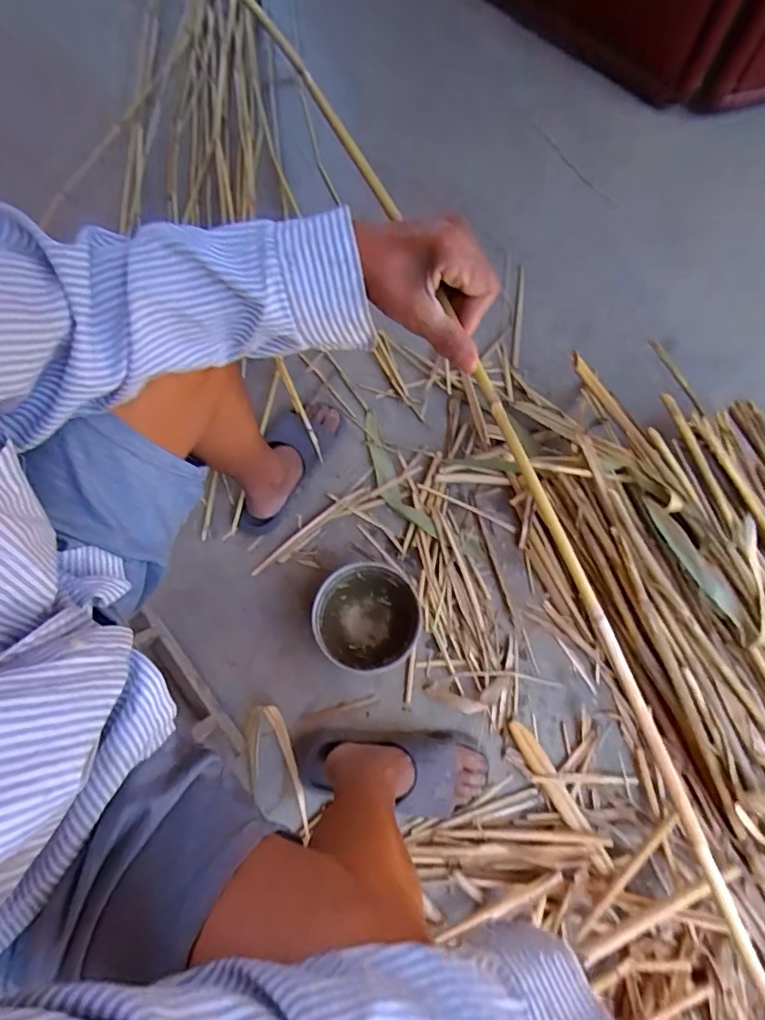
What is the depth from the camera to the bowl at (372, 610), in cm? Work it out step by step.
Edges: (365, 562), (365, 673)
Actual span across the view ≈ 17.2 cm
Span in the image = 673 - 562 = 111 px
Focal length ≈ 510 px
Depth = focal length × actual span / span in the image = 510 × 17.2 / 111 = 79.0 cm
